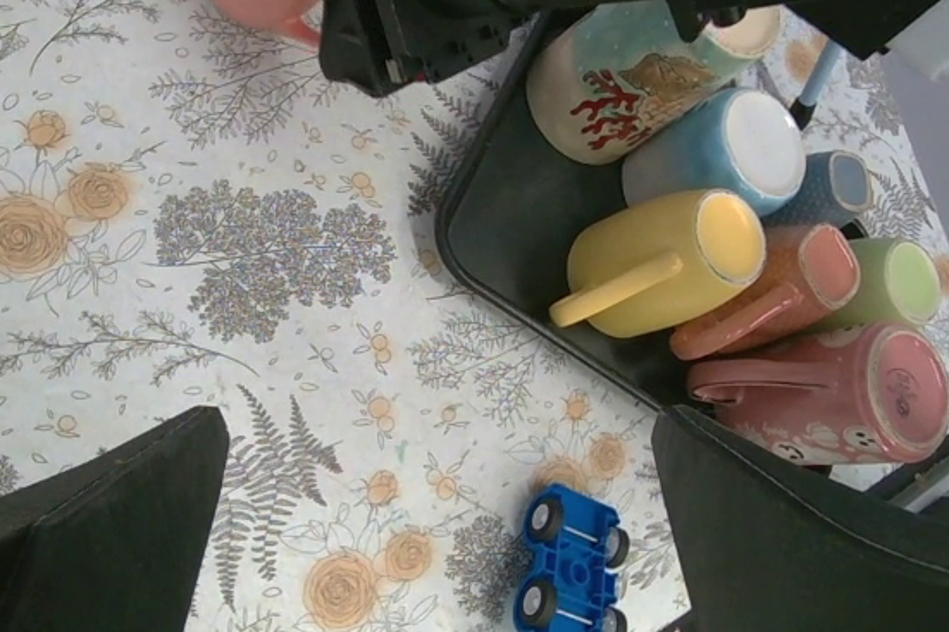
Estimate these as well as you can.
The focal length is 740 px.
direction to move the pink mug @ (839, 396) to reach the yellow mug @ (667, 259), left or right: left
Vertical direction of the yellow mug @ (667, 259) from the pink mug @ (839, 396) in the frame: up
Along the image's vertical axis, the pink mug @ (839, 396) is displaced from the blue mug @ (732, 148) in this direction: down.
